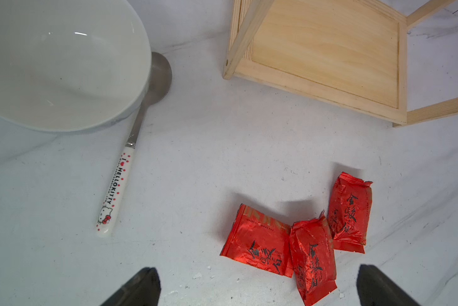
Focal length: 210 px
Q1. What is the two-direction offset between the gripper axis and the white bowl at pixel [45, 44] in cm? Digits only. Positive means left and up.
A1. [+18.1, +8.5]

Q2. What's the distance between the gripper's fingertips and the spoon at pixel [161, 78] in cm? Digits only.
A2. 20.0

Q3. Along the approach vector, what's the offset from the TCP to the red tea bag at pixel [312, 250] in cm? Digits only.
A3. 11.0

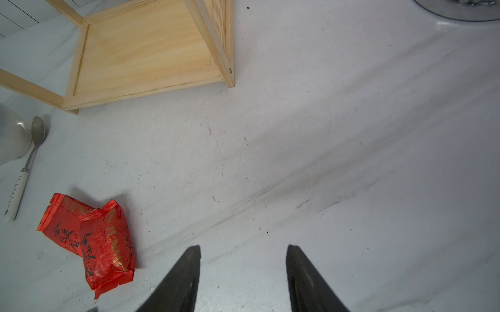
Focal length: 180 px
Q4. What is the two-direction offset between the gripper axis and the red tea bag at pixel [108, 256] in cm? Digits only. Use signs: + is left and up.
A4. [+16.5, -10.8]

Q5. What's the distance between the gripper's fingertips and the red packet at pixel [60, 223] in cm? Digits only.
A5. 30.4

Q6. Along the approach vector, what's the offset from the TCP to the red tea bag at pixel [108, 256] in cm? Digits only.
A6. 7.5

